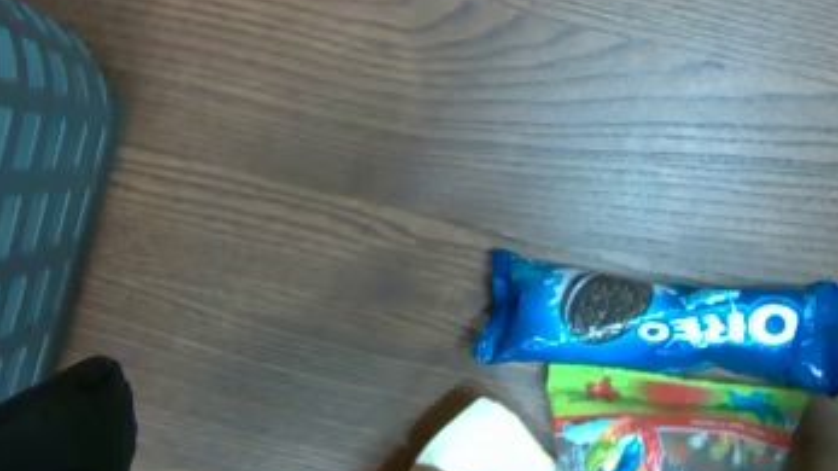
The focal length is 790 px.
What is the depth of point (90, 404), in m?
0.086
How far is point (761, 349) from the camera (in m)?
0.397
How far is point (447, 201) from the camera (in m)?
0.433
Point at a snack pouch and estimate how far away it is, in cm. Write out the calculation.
Position in the image: (672, 443)
Edge pixels: (559, 462), (783, 462)
Span in the image = 783 - 559 = 224 px
Actual span ≈ 11.4 cm
Depth = focal length · actual span / span in the image = 790 · 11.4 / 224 = 40.2 cm
